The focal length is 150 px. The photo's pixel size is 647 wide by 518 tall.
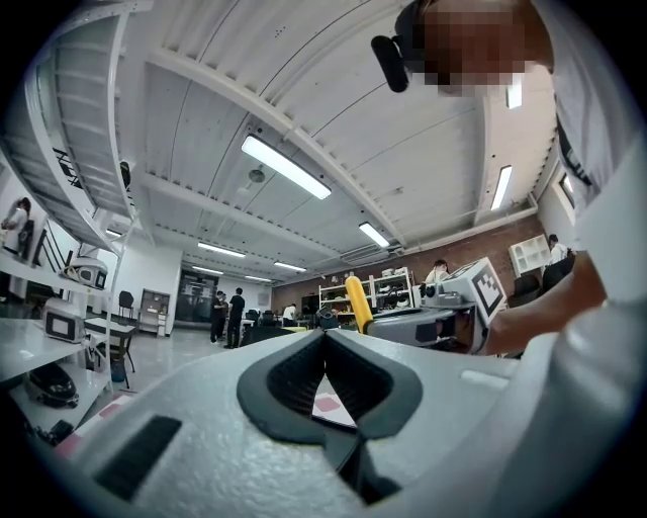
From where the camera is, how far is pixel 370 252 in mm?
4437

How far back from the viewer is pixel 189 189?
2047 millimetres

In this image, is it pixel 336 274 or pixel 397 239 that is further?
pixel 336 274

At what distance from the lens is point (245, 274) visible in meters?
4.97

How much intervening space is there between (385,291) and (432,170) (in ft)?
10.18

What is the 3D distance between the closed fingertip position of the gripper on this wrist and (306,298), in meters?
4.95

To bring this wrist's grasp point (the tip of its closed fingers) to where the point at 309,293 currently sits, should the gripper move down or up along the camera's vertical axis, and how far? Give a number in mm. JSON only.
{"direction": "down", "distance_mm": 1166}

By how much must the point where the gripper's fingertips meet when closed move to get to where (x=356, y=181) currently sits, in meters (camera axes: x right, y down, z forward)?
(0.489, -1.216, 2.095)

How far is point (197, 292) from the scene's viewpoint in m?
4.66

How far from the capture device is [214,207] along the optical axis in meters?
2.40

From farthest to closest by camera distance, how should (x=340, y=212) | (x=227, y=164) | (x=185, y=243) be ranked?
1. (x=185, y=243)
2. (x=340, y=212)
3. (x=227, y=164)

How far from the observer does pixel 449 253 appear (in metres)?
3.45

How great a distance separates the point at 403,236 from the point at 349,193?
7.542 ft

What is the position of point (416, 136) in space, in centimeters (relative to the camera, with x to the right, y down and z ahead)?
(115.1, -151.4, 145.1)

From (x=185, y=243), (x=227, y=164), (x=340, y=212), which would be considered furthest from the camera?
(x=185, y=243)

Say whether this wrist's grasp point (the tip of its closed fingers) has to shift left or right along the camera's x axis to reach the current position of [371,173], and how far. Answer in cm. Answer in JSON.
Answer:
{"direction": "right", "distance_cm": 70.3}

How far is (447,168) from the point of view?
71.83 inches

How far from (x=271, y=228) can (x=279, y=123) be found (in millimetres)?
2286

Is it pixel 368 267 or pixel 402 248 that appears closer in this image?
pixel 402 248

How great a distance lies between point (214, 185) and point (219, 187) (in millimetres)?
92

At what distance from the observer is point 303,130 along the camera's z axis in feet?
4.81

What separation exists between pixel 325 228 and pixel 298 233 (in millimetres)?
679

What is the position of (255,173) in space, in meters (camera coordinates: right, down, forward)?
(-0.799, -0.964, 1.559)

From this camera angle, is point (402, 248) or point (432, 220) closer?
point (432, 220)

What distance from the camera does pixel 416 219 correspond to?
124.66 inches

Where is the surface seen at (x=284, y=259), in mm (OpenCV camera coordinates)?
(-1300, 98, 4915)

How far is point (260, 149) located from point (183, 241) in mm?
4032
